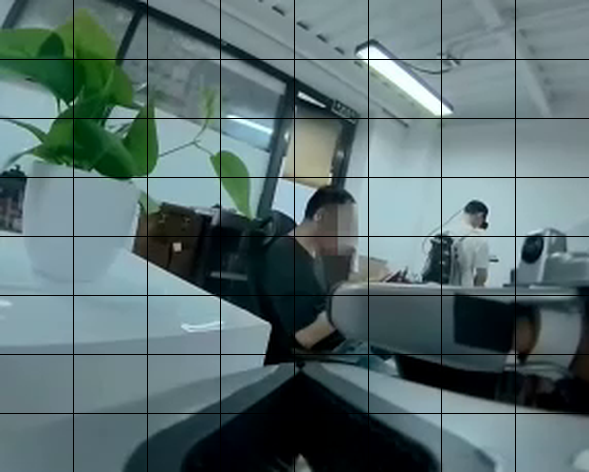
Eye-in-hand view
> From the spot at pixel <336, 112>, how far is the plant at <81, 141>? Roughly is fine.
11 feet
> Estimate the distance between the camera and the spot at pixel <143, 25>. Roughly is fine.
7 feet
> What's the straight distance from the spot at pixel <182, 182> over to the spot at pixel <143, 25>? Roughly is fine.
4 feet
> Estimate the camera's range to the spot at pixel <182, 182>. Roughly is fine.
8 feet
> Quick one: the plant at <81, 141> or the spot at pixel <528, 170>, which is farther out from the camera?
The spot at pixel <528, 170>
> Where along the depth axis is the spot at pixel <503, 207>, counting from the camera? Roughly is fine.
9 feet
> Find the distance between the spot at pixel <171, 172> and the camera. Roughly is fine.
8 feet
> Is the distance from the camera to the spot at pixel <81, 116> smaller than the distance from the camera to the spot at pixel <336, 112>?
Yes
